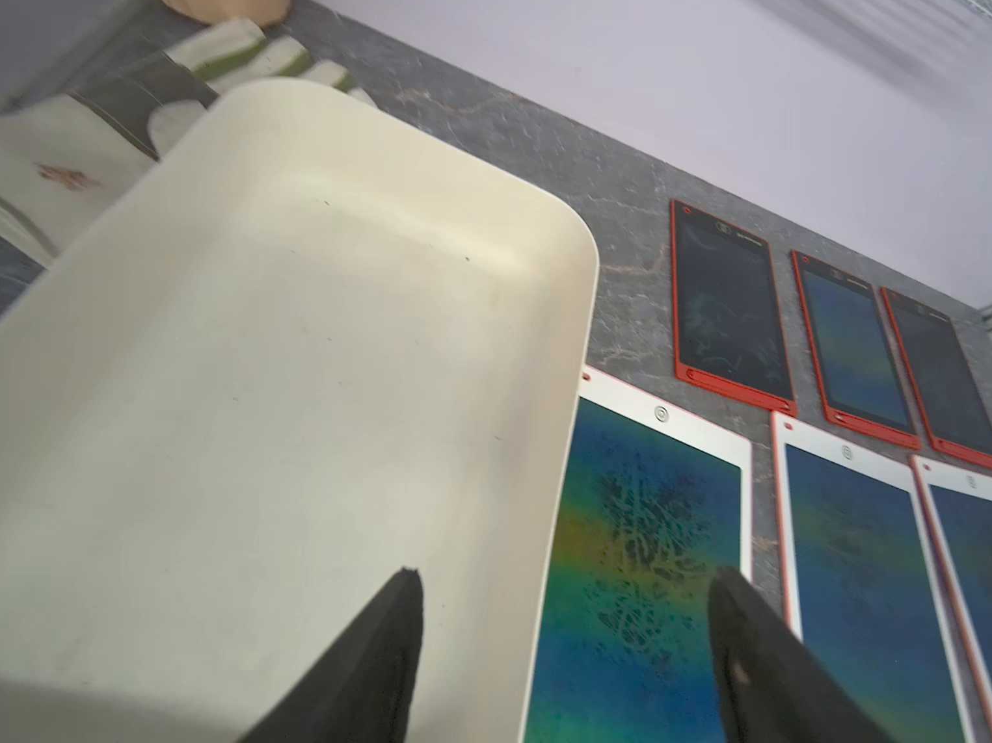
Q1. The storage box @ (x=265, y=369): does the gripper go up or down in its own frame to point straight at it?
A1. Down.

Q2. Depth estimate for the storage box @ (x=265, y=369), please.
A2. ~0.275m.

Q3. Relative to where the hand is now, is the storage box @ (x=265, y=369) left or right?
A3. Left.

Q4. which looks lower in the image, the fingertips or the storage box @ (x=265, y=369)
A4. The fingertips.

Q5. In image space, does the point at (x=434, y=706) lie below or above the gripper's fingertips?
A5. Below.

